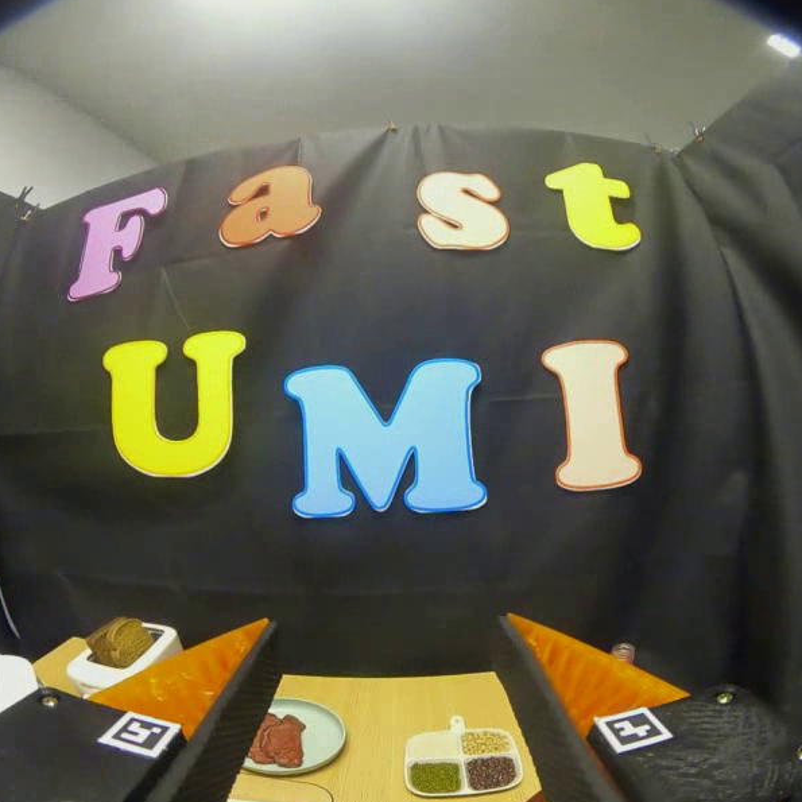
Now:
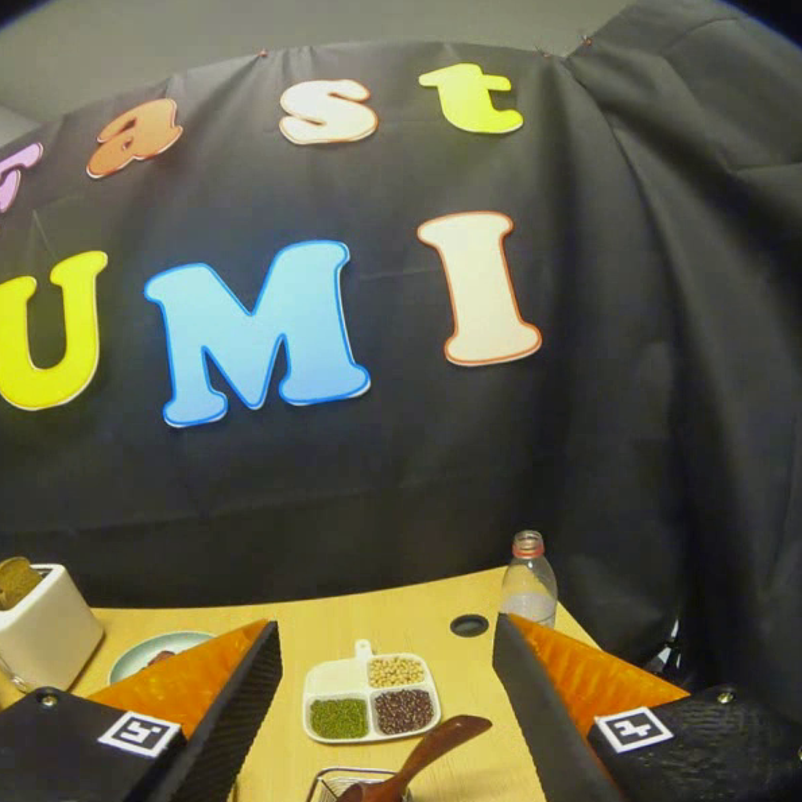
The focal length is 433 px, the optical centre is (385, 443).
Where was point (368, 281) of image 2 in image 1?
[495, 402]
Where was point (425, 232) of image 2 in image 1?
[549, 358]
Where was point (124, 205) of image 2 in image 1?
[261, 284]
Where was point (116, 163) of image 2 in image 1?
[252, 235]
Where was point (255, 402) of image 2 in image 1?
[381, 505]
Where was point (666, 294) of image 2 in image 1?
[749, 421]
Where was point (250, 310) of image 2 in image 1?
[385, 420]
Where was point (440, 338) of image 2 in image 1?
[553, 464]
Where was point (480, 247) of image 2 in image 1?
[597, 378]
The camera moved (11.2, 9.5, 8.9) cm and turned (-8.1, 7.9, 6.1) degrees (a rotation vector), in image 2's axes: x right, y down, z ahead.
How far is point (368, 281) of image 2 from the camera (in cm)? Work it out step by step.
In image 1: (495, 402)
Lens distortion: too large to triangulate
Estimated depth: about 68.3 cm
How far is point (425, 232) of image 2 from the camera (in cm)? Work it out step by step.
In image 1: (549, 358)
Lens distortion: too large to triangulate
Estimated depth: about 67.7 cm
